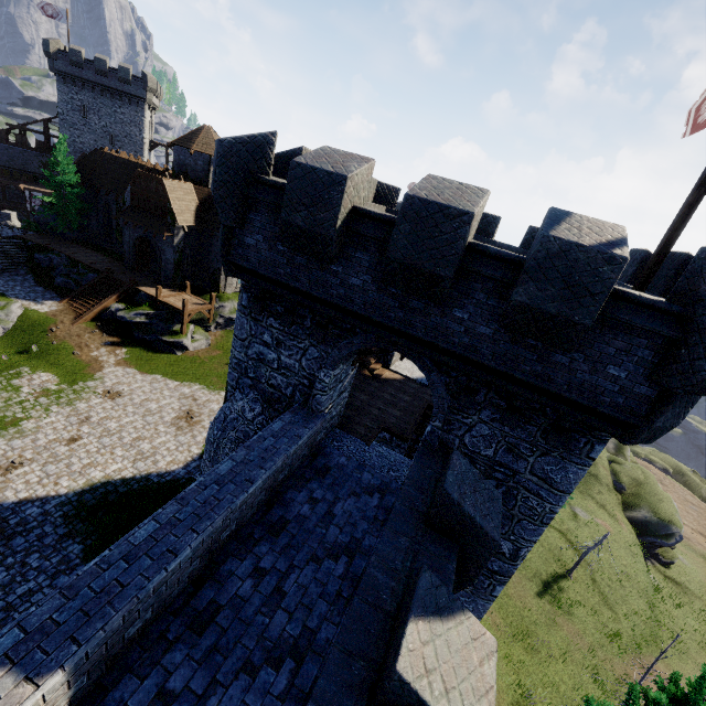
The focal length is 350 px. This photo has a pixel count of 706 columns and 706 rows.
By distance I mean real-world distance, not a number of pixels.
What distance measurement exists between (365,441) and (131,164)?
39.8m

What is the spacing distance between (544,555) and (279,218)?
2944cm

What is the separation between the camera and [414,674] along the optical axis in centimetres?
364

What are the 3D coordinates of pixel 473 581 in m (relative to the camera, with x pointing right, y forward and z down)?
(2.22, 6.50, 4.21)

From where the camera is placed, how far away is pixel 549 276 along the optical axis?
604 centimetres

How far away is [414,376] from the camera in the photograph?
1755 cm

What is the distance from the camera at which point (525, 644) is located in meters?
19.1

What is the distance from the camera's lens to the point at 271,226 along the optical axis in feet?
27.7

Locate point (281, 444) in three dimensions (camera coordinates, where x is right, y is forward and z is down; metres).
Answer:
(-1.71, 8.48, 2.19)

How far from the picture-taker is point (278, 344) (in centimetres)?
998

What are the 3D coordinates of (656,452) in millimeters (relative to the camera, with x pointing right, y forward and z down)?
(54266, 63031, 17826)

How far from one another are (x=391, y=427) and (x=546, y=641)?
58.3 feet

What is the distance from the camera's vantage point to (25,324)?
26.0m

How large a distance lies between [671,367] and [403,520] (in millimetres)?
5364

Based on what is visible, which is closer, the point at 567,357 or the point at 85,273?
the point at 567,357

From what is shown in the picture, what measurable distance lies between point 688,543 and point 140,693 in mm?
59012

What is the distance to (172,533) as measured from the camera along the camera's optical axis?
5.86m

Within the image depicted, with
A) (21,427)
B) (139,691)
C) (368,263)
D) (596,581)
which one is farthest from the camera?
(596,581)

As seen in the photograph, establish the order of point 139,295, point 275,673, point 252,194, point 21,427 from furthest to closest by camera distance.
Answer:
point 139,295 → point 21,427 → point 252,194 → point 275,673

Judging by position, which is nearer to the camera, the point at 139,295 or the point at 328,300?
the point at 328,300

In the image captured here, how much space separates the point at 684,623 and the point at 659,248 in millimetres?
35644

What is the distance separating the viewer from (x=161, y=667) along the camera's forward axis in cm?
514

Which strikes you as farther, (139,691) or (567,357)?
(567,357)
